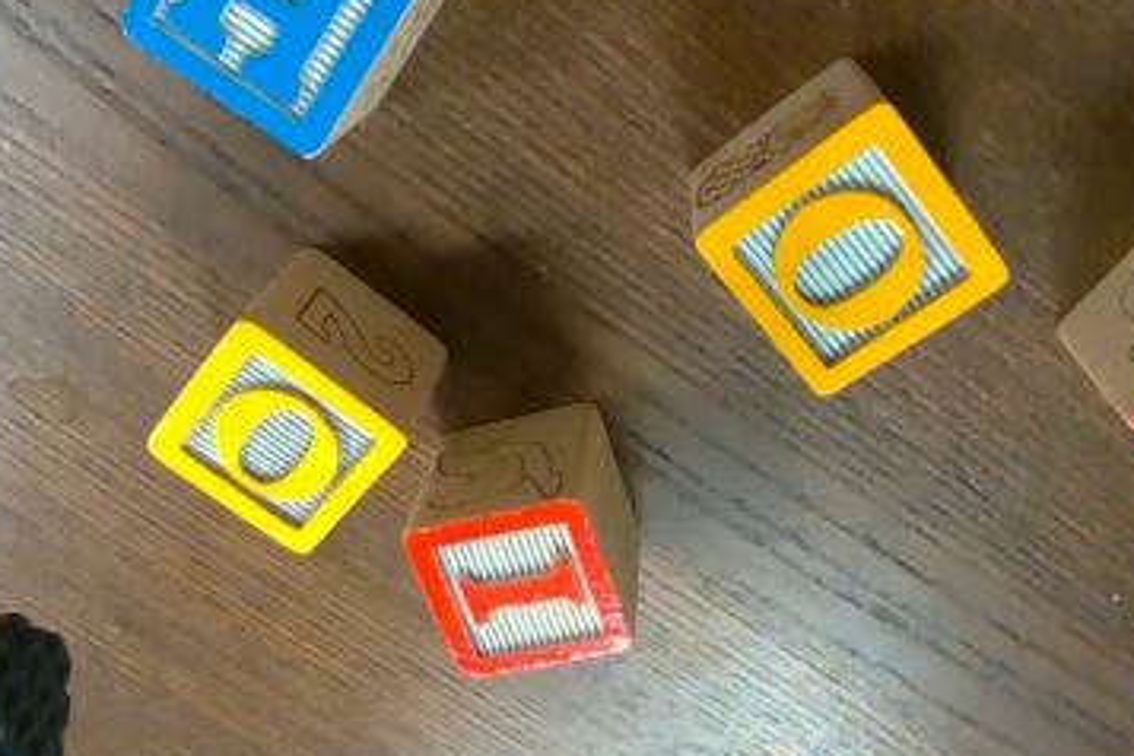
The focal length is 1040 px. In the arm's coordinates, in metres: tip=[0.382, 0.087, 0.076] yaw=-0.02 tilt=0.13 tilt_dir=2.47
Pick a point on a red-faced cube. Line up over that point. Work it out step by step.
Red-faced cube: pixel (525, 535)
Where the gripper would land: (621, 321)
Offset right in the picture ≈ -0.012 m
Offset up in the picture ≈ -0.023 m
Picture right, in the arm's axes = (cos(yaw), sin(yaw)) = (cos(-0.02), sin(-0.02)) = (1.000, -0.020)
Picture up, in the arm's axes = (-sin(yaw), cos(yaw)) = (0.020, 1.000)
Move = offset right × picture right + offset up × picture up = -0.012 × (1.000, -0.020) + (-0.023) × (0.020, 1.000) = (-0.012, -0.023) m
New position = tip + move = (0.382, 0.087) + (-0.012, -0.023) = (0.370, 0.064) m
Length of the move = √((-0.012)² + (-0.023)²) = 0.026 m
Lined up before moving (within 0.02 m)? 0.026 ≥ 0.02, so no
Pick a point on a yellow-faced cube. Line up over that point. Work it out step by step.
Yellow-faced cube: pixel (843, 243)
Where the gripper would land: (621, 321)
Offset right in the picture ≈ 0.029 m
Offset up in the picture ≈ 0.026 m
Picture right, in the arm's axes = (cos(yaw), sin(yaw)) = (cos(-0.02), sin(-0.02)) = (1.000, -0.020)
Picture up, in the arm's axes = (-sin(yaw), cos(yaw)) = (0.020, 1.000)
Move = offset right × picture right + offset up × picture up = 0.029 × (1.000, -0.020) + 0.026 × (0.020, 1.000) = (0.030, 0.025) m
New position = tip + move = (0.382, 0.087) + (0.030, 0.025) = (0.412, 0.112) m
Length of the move = √(0.030² + 0.025²) = 0.039 m
Lined up before moving (within 0.02 m)? 0.039 ≥ 0.02, so no
